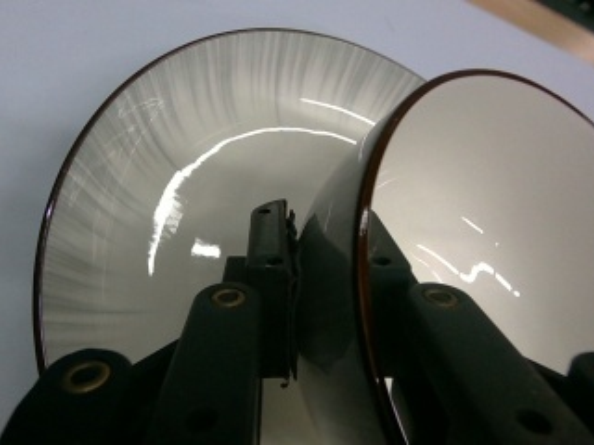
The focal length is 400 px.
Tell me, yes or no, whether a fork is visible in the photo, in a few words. No, there is no fork.
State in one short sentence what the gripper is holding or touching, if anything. The gripper is holding a pale bowl with a brown rim.
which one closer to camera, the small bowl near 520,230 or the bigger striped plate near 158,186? the bigger striped plate
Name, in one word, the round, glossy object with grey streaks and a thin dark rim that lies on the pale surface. Plate
